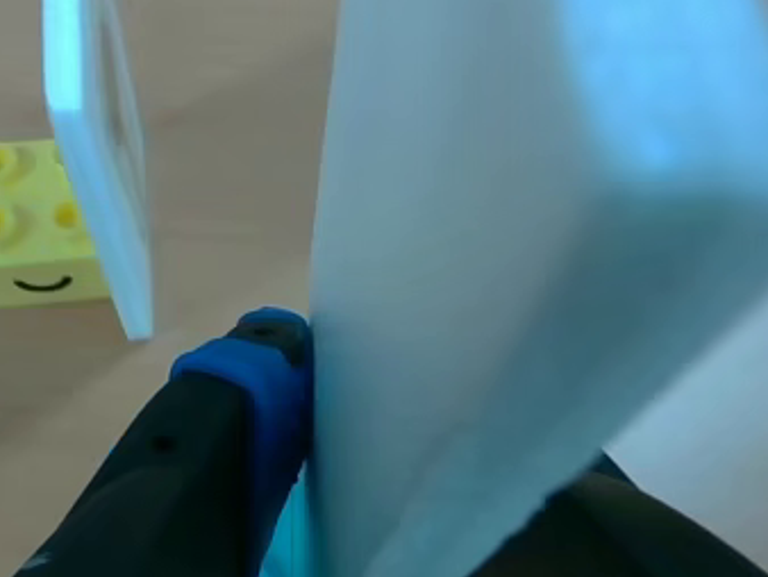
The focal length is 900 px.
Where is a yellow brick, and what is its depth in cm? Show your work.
Pixel: (30, 255)
Edges: (19, 143), (38, 303)
Size in pixels = √((38 - 19)² + (303 - 143)²) = 161 px
True size ≈ 3.3 cm
Distance = focal length × true size / size in pixels = 900 × 3.3 / 161 = 18.4 cm
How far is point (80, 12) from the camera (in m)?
0.121
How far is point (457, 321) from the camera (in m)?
0.062
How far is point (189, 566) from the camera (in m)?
0.088
